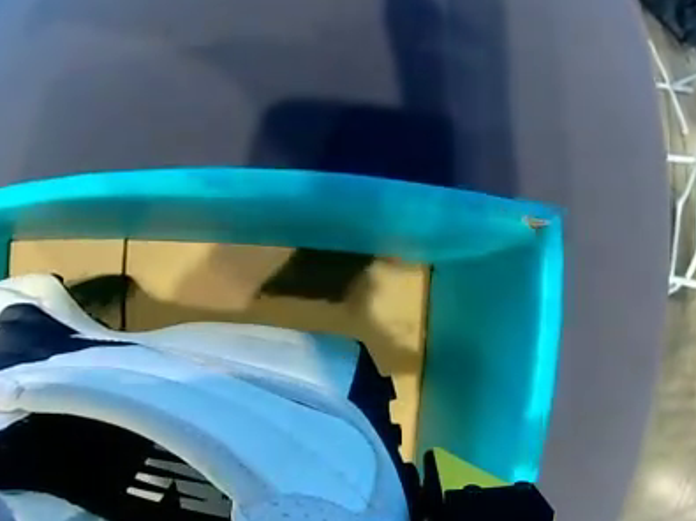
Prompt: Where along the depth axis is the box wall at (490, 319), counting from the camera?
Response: Around 13.6 cm.

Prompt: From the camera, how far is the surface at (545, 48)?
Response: Close to 25.3 cm.

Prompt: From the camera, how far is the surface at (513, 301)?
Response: The surface at (513, 301) sits about 11.7 cm away.

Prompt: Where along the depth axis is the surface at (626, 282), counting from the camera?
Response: Its depth is about 24.7 cm.

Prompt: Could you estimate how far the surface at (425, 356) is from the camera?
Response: Maybe 23.3 cm.

